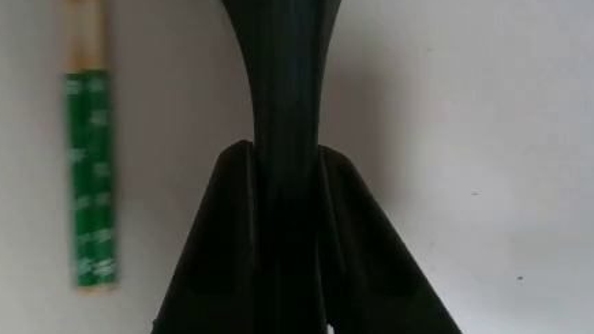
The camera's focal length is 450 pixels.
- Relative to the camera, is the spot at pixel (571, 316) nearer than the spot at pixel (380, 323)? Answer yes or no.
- no
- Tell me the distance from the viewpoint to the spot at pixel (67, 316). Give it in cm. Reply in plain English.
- Looks like 15.0 cm.
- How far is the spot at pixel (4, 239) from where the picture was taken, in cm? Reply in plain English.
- 14.6 cm, roughly.
